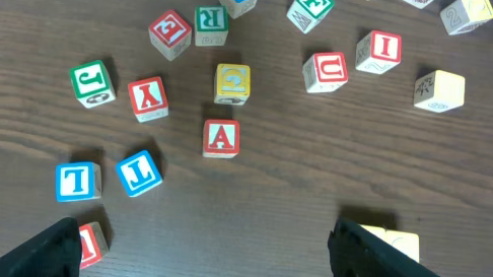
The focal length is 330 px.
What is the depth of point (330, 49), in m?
0.348
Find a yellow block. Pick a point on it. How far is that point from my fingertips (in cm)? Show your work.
Where the fingertips would meet: at (199, 237), depth: about 9.5 cm
Yellow block: at (233, 74), depth: about 30.2 cm
Forward = object depth - fingertip depth = 30.2 - 9.5 = 20.7 cm
Right of the fingertips: about 2.9 cm
Down from the fingertips: about -7.6 cm
Total distance = sqrt(forward^2 + right^2 + down^2) = sqrt(20.7^2 + 2.9^2 + (-7.6)^2) = 22.2 cm
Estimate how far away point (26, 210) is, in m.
0.292
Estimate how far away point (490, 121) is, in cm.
34.2
